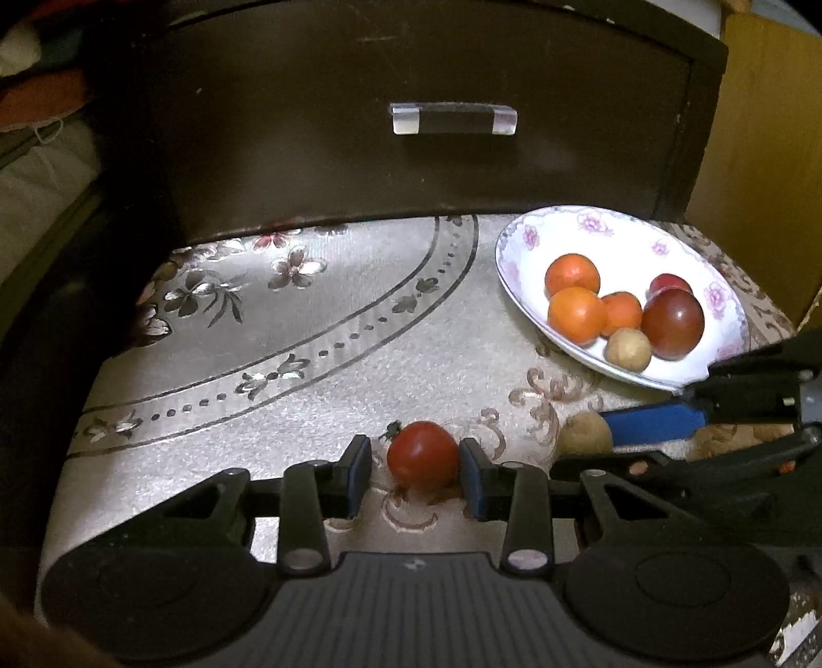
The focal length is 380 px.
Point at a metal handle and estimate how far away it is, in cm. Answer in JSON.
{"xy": [412, 116], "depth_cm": 21.9}
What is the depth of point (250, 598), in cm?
4.6
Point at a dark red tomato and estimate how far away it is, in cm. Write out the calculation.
Position in the image: (424, 455)
Opposite edges: (423, 421), (423, 490)
Size in pixels = 490 - 421 = 69 px
Actual size ~ 2.7 cm
Depth = focal length * actual size / size in pixels = 380 * 2.7 / 69 = 14.9 cm
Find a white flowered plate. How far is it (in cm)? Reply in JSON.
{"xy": [629, 251], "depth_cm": 25.8}
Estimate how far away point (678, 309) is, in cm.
17.5
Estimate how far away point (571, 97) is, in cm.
22.8
